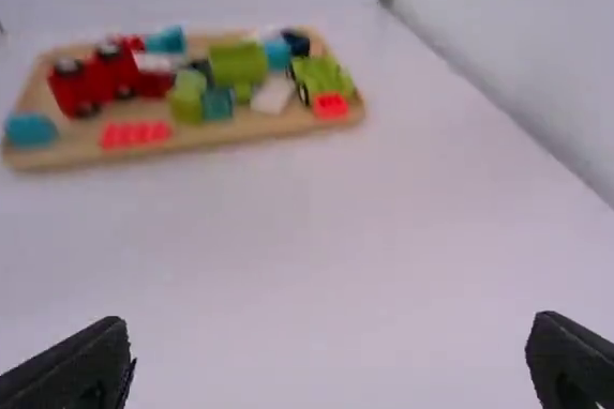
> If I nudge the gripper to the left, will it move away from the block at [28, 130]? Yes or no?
No.
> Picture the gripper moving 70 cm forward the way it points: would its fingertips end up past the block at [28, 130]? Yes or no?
Yes.
